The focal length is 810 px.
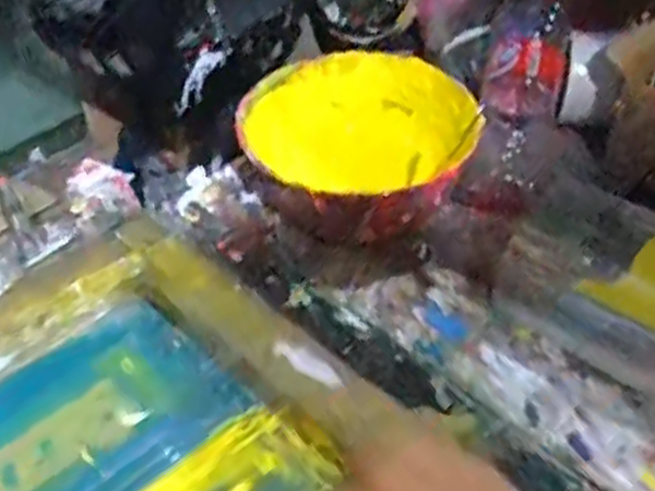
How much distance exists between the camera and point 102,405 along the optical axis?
1.648 ft

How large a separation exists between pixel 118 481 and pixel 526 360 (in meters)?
0.262

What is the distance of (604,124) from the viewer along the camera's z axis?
0.667m

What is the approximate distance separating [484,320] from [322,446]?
0.151 m

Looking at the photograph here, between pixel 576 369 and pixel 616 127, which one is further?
pixel 616 127

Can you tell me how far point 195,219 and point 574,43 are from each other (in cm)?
33.8

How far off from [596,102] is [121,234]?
0.393m

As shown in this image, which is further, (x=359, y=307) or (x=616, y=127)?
(x=616, y=127)

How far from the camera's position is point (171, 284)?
0.530 m

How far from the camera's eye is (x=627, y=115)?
61.6cm

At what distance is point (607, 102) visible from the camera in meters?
0.652

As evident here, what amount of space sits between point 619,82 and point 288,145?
0.265 meters

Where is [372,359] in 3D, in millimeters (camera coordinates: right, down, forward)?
(30, 75, 530)

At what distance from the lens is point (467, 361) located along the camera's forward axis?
1.716 feet

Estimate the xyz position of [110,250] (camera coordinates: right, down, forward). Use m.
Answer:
(-0.146, 0.003, 0.549)

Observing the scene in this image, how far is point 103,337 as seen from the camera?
0.541 m

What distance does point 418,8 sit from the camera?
2.633 ft

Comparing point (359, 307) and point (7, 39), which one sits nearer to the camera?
point (359, 307)

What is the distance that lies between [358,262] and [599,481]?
223 mm

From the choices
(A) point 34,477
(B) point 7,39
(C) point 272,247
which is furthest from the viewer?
(B) point 7,39

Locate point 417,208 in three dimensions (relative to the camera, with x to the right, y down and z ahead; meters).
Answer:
(0.063, -0.026, 0.564)

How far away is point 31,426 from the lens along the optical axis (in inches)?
19.30

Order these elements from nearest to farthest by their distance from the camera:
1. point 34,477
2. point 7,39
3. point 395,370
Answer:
point 34,477, point 395,370, point 7,39
